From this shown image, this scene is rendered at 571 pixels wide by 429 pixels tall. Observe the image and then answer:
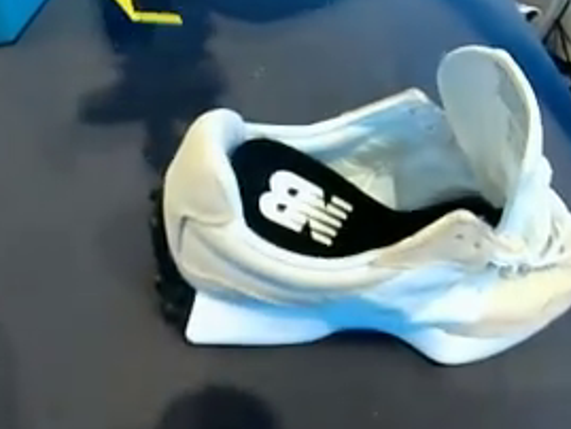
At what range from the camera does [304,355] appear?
0.25 meters

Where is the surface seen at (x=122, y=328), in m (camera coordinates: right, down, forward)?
(-0.093, 0.063, 0.238)

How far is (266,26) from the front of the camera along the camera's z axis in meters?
0.43

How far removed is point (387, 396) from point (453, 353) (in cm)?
4.9

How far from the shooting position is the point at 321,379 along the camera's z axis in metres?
0.24

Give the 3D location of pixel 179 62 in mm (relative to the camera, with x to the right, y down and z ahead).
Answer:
(-86, -139, 378)

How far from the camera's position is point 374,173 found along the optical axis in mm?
250

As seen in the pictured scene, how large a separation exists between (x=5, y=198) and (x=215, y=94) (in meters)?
0.18

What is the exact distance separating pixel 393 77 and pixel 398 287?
28.1cm

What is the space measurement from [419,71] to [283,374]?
1.100 feet

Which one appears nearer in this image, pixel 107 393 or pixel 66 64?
pixel 107 393

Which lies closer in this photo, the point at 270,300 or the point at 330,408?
the point at 270,300

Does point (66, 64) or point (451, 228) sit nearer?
point (451, 228)

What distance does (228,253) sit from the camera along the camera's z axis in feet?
0.60

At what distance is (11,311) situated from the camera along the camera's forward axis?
0.759 ft

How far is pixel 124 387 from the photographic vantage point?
0.719 ft

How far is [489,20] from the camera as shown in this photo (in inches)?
22.03
